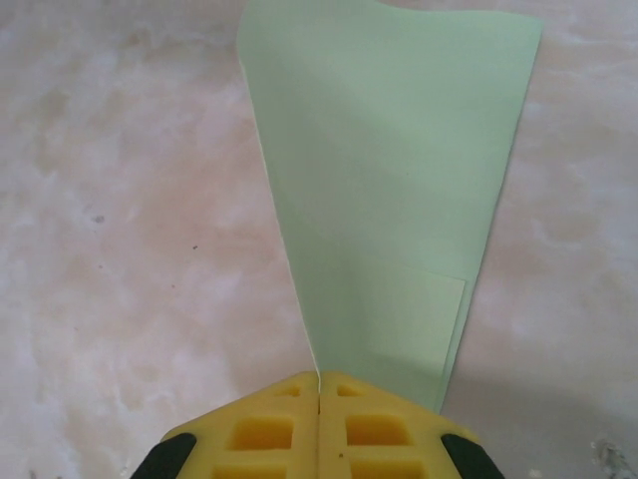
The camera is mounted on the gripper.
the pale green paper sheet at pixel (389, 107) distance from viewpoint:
14 cm
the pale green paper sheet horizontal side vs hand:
right
